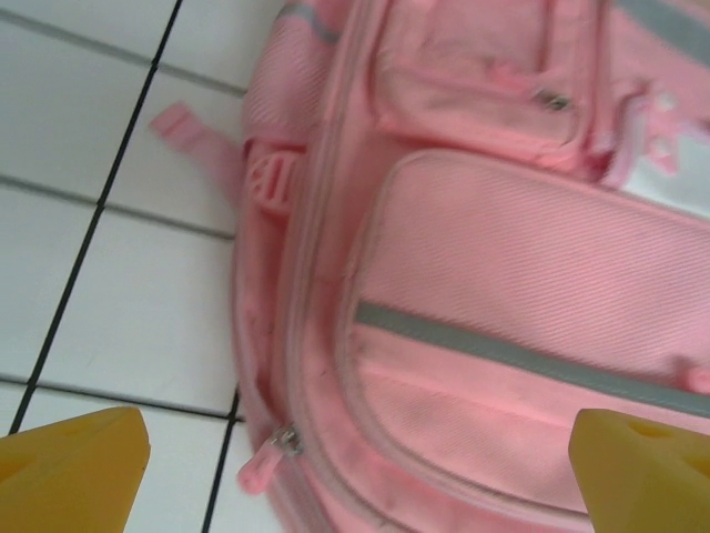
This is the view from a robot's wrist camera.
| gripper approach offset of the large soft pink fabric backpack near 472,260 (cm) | 10.7 |
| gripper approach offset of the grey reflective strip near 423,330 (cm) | 8.1 |
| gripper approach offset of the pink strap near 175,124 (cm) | 21.3 |
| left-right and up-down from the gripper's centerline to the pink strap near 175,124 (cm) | left 11.2 and up 3.2 |
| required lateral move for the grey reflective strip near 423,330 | right |
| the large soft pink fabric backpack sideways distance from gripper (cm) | right 5.1 |
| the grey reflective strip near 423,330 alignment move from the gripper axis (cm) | right 2.7 and down 3.0 |
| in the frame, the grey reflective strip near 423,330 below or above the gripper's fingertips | above |
